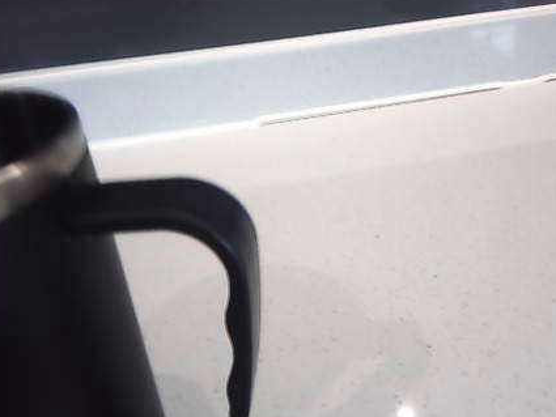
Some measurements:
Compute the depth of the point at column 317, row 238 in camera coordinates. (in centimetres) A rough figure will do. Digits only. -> 29
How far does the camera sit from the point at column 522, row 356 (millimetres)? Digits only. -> 205
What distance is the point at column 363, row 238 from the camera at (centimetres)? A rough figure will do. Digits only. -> 29
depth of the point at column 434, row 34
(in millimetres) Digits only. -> 452
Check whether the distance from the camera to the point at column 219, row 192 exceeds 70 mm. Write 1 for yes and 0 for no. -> 1
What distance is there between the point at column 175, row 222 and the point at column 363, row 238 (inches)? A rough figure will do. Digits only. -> 7
